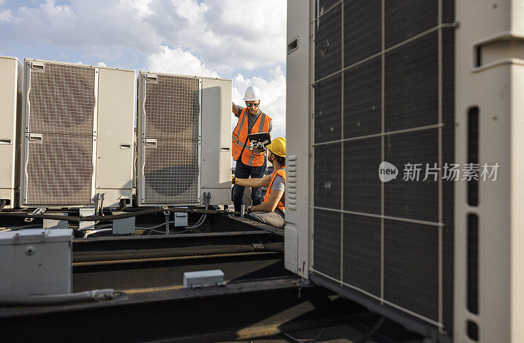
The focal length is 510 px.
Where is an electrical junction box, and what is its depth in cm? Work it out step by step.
Position in the image: (204, 279)
Edge pixels: (184, 280), (223, 277)
Span in the image = √((223 − 184)² + (280 − 277)²) = 39 px
True span ≈ 25.4 cm
Depth = focal length × true span ÷ span in the image = 510 × 25.4 ÷ 39 = 332.2 cm
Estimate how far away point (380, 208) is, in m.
2.890
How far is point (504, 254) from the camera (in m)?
2.446
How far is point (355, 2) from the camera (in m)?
3.059
